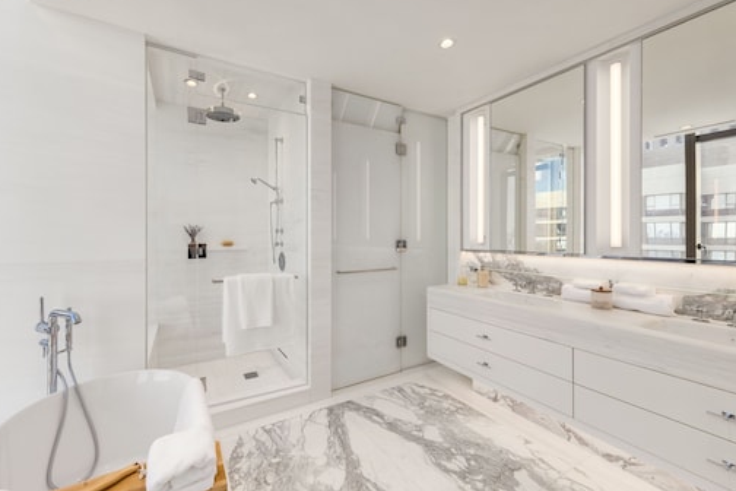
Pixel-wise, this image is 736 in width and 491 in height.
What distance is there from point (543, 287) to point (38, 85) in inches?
139

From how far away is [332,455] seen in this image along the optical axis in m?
1.92

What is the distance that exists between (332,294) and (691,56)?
259 cm

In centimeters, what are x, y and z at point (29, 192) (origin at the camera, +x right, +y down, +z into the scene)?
(-179, -28, 144)

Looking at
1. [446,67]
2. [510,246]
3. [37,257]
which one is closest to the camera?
[37,257]

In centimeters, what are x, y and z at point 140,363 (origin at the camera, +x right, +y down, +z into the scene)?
(-139, 71, 175)

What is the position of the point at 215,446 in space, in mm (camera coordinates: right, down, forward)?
(-547, 705, 1057)

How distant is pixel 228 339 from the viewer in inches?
87.0

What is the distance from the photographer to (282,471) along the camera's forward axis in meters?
1.75

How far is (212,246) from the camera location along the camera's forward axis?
84.0 inches

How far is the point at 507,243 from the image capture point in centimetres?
289

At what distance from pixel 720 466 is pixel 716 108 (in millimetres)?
1732

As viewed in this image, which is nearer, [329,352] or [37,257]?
[37,257]

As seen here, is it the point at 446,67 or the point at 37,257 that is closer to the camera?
the point at 37,257

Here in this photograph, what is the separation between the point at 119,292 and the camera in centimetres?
168

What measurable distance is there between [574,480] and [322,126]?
8.93ft

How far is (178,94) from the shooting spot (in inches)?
77.5

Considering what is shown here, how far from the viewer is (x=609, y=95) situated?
2.29 metres

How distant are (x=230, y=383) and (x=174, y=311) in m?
0.68

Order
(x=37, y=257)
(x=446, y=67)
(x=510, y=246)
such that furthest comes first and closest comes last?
1. (x=510, y=246)
2. (x=446, y=67)
3. (x=37, y=257)

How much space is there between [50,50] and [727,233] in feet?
12.2

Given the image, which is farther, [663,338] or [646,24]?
[646,24]

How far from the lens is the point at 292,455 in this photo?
1.89 m
